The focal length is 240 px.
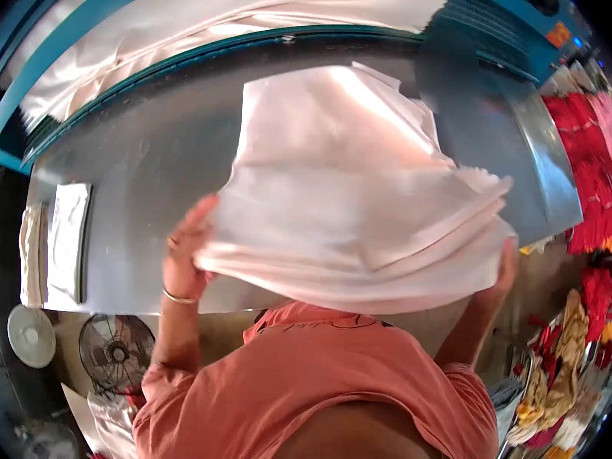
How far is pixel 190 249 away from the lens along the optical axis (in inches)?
9.77

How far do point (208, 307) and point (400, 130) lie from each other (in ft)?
3.75

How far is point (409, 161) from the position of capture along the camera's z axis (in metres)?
0.48

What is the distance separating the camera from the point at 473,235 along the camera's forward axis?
256mm

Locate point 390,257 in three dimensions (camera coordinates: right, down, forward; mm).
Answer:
(105, 34, 277)

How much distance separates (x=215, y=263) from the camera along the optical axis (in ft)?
0.81

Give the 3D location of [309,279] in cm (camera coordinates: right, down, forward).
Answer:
(0.4, 5.7, 26.7)

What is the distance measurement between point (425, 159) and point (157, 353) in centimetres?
64.2

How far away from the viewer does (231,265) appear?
250 millimetres

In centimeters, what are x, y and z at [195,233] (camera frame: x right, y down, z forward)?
(-12.8, 0.4, 25.3)

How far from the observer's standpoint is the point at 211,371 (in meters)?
0.20

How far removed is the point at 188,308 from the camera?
0.28 meters

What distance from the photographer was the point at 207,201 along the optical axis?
26.4 centimetres

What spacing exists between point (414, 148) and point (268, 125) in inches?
13.86

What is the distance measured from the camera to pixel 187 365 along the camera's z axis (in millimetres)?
280
